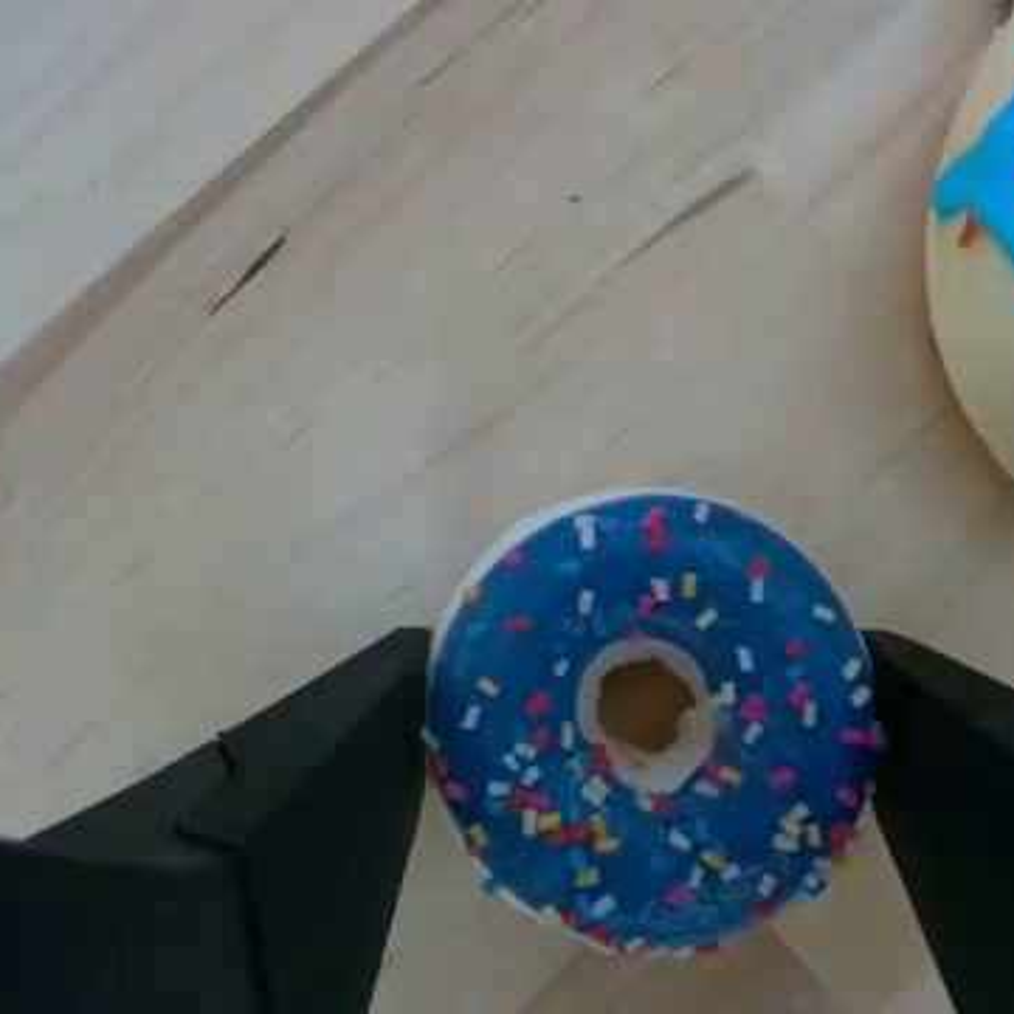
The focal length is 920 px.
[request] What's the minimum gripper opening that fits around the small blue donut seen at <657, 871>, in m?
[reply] roughly 0.045 m
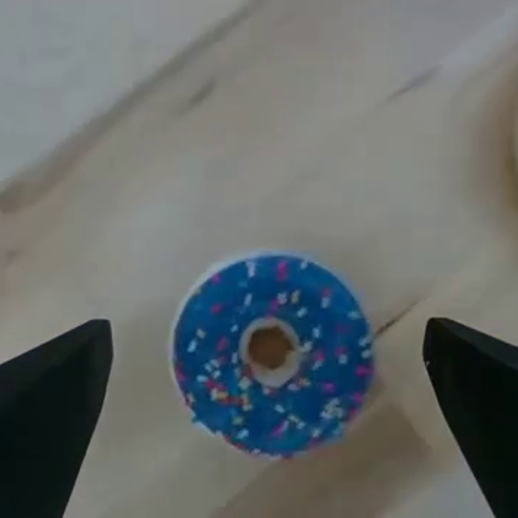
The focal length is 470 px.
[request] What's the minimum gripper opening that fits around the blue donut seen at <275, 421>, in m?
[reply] roughly 0.045 m
